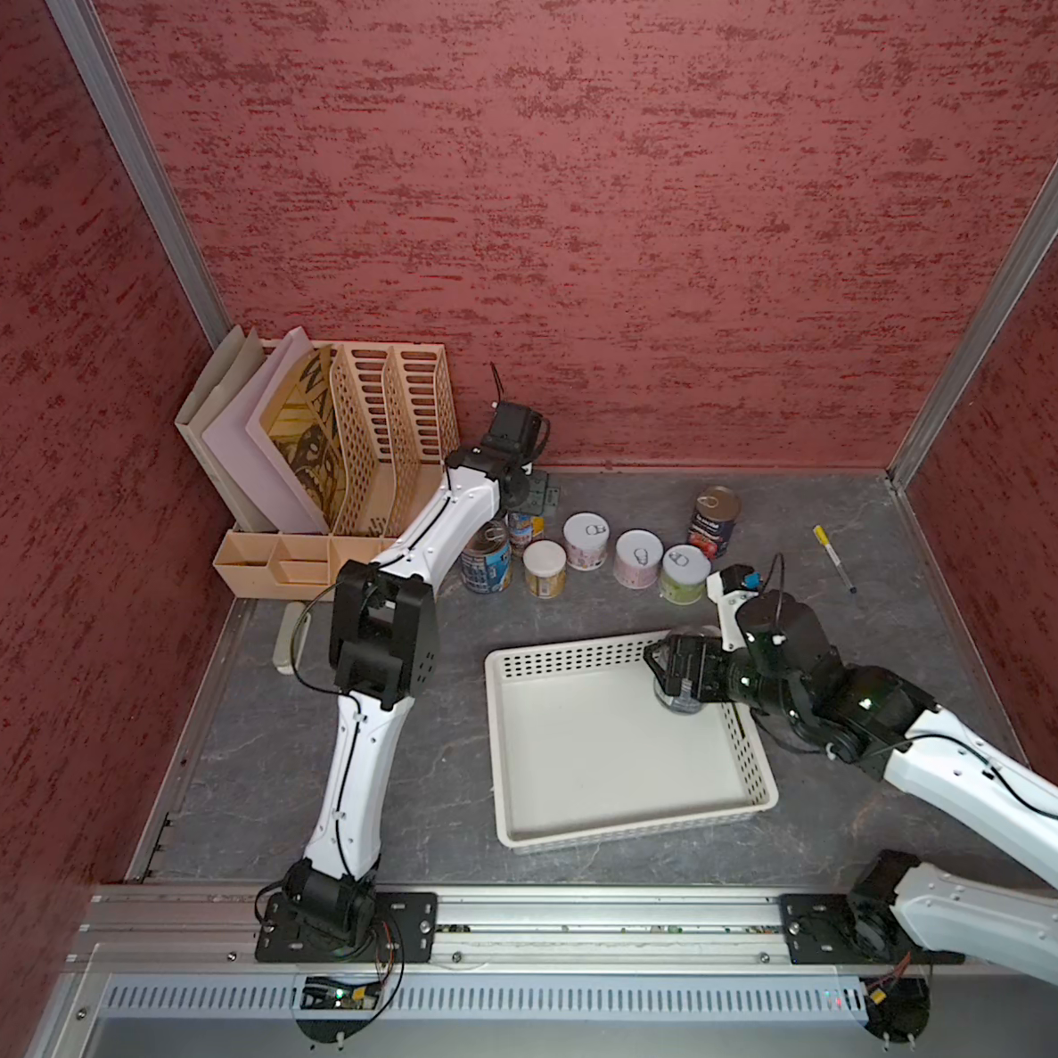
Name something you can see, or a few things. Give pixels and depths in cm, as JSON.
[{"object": "white perforated plastic basket", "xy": [586, 747], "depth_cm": 90.1}, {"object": "dark red labelled can", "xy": [717, 505], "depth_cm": 103.9}, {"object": "yellow labelled tall can", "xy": [528, 525], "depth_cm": 104.1}, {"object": "aluminium front rail", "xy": [486, 935], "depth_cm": 76.3}, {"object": "small yellow can white lid", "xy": [545, 561], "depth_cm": 101.3}, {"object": "beige eraser block", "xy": [286, 643], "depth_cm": 94.1}]
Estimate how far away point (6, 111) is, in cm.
64.8
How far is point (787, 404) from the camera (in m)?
1.151
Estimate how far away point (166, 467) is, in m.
0.911
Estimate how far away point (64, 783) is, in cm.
72.5
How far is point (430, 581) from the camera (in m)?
0.615
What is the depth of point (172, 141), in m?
0.826
